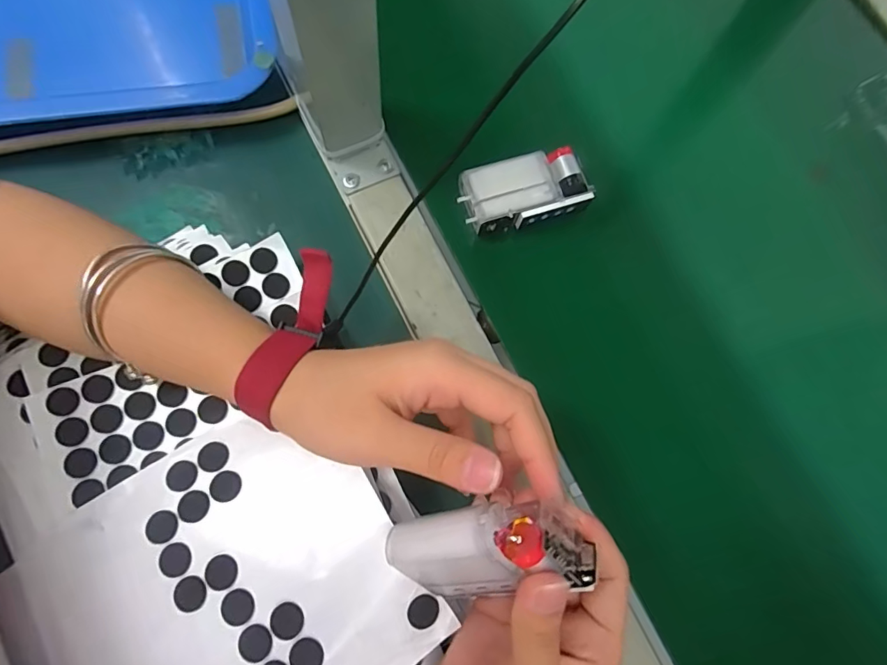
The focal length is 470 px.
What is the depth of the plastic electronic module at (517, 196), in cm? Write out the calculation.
Edges: (457, 202), (581, 168)
True size ≈ 8.2 cm
Apparent size = √((581 − 457)² + (202 − 168)²) = 129 px
Depth = focal length × true size ÷ apparent size = 470 × 8.2 ÷ 129 = 29.9 cm
